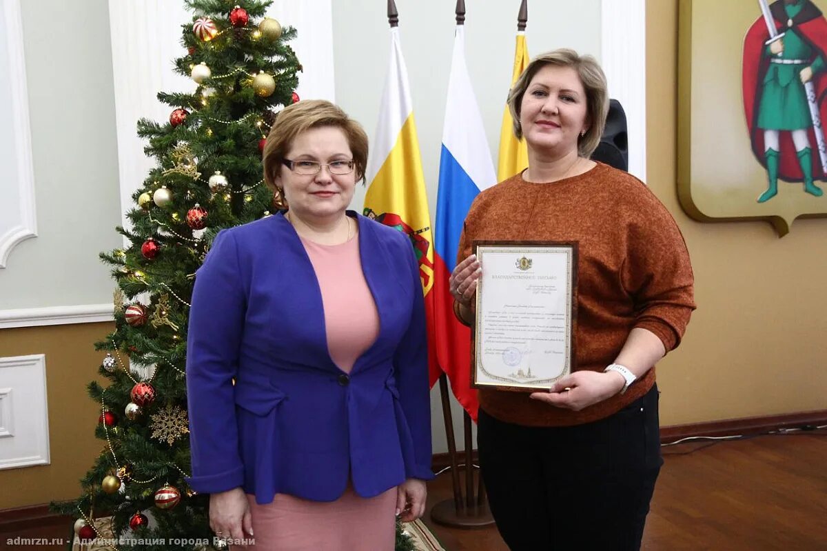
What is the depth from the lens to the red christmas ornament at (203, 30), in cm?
219.7
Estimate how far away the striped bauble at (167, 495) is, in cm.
202.5
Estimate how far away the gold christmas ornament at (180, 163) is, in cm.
218.8
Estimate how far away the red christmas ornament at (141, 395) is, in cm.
208.8
